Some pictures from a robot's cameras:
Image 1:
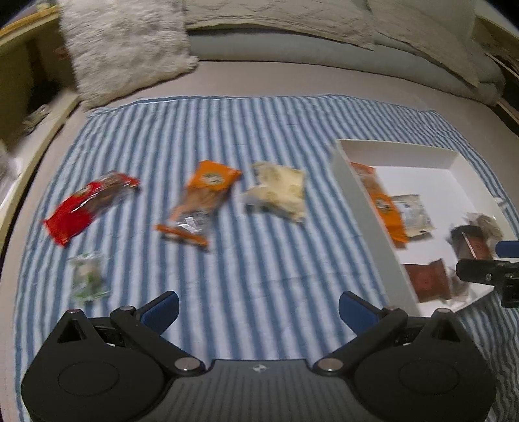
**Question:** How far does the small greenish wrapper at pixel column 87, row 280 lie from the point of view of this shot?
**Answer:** It's 20.0 cm away.

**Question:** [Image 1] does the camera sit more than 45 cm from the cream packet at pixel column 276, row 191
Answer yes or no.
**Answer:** No.

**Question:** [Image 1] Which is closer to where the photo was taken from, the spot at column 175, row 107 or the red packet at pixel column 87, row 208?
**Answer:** The red packet at pixel column 87, row 208 is in front.

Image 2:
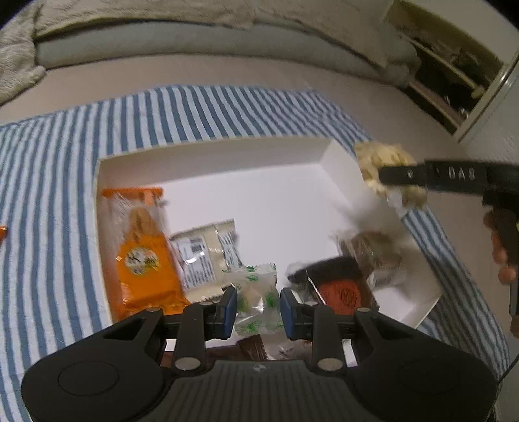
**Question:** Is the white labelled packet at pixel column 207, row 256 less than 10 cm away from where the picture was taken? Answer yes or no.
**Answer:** No.

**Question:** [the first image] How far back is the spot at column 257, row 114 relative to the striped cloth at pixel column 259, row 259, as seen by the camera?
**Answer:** 15.5 cm behind.

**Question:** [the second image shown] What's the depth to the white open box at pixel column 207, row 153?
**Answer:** Roughly 26.8 cm from the viewpoint.

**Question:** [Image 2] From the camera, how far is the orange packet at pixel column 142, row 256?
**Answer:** It's about 18.0 cm away.

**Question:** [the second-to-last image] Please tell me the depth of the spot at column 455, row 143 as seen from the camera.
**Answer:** That's 44.8 cm.

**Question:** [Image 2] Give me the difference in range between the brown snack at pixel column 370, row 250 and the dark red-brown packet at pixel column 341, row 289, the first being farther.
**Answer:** Roughly 3.6 cm farther from the camera.

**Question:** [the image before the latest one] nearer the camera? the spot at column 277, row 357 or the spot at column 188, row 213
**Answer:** The spot at column 277, row 357, by the look of it.

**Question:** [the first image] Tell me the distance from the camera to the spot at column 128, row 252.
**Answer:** Around 24.6 cm.

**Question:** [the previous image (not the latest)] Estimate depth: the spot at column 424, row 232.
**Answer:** The camera is 28.1 cm from the spot at column 424, row 232.

